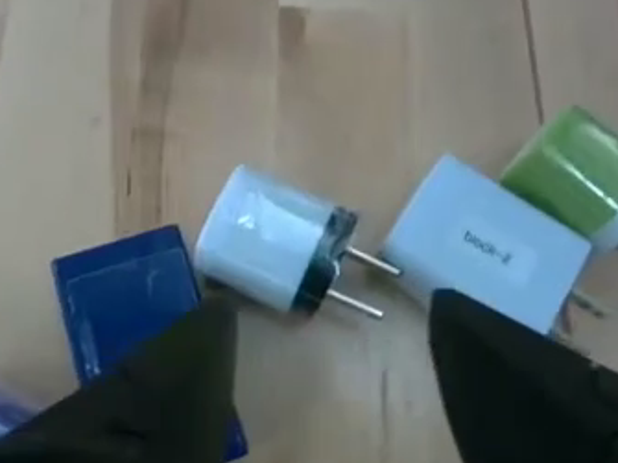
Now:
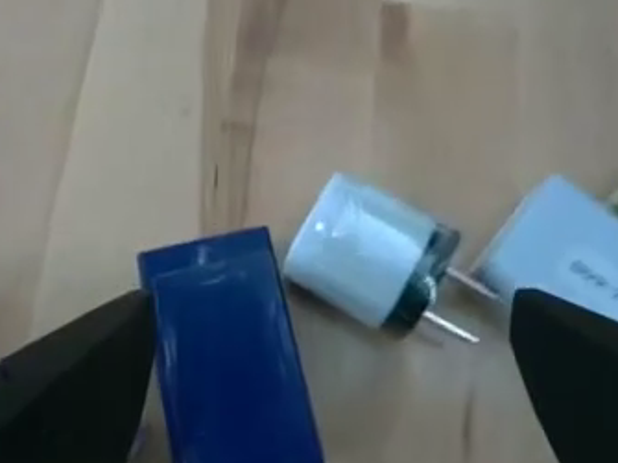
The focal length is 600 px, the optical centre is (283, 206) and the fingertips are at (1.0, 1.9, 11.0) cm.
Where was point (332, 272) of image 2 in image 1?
[240, 261]
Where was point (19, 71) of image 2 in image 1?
out of view
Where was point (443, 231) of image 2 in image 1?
[340, 213]
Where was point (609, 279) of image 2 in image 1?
[497, 245]
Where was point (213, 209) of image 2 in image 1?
[126, 214]
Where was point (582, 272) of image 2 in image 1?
[473, 241]
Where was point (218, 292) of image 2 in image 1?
[132, 291]
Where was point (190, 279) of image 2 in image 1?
[104, 281]
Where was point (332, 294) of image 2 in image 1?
[242, 282]
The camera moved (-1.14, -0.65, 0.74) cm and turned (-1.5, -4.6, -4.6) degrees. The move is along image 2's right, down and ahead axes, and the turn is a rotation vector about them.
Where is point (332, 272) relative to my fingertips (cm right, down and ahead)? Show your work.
In image 1: (240, 261)
Lens distortion: small
Without the rotation = (240, 261) rotated by (1.5, 4.6, 4.6) degrees = (285, 243)
Disparity in x = 285 − 332 = -47 px
Pixels from centre = 285 − 283 = 2 px
Depth = (focal length × move right − pixels from centre × move ahead) / disparity = (600 × (-1.14) − 2 × 0.74) / (-47) = (-684 − 1.48) / (-47) = -685.48 / (-47) = 14.6 cm
Right of the camera = (x − centre x) × depth / focal length = (332 − 283) × 14.6 / 600 = 1.2 cm
Down from the camera = (y − centre y) × depth / focal length = (272 − 206) × 14.6 / 600 = 1.6 cm
Offset = (right, down, depth) − fingertips = (1.2, 1.6, 14.6) − (1.0, 1.9, 11.0) = (0.2, -0.3, 3.6) cm
If I closed now, would that point be between the fingertips? no
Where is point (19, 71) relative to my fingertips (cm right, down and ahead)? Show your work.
In image 1: out of view, so can't triangulate
Depth by eye ≈ 18.3 cm
Right of the camera = (x − centre x) × depth / focal length = (19 − 283) × 18.3 / 600 = -8.1 cm
Down from the camera = (y − centre y) × depth / focal length = (71 − 206) × 18.3 / 600 = -4.1 cm
Offset = (right, down, depth) − fingertips = (-8.1, -4.1, 18.3) − (1.0, 1.9, 11.0) = (-9.1, -6.0, 7.3) cm
If I closed now, would that point be between the fingertips? no
